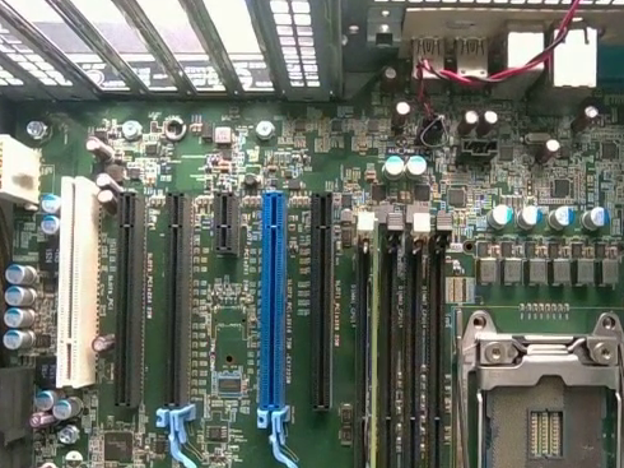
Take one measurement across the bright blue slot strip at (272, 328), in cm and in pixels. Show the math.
True size ≈ 11.0 cm
Edge pixels: (266, 192), (278, 462)
Size in pixels = sqrt((278 - 266)^2 + (462 - 192)^2) = 270 px
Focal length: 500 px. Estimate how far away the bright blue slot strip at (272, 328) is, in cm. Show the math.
Depth = focal length * true size / size in pixels = 500 * 11.0 / 270 = 20.4 cm
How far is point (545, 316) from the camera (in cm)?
21.6
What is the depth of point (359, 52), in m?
0.208
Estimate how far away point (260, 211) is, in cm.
21.8
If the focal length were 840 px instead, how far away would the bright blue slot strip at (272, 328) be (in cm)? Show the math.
Depth = focal length * true size / size in pixels = 840 * 11.0 / 270 = 34.2 cm
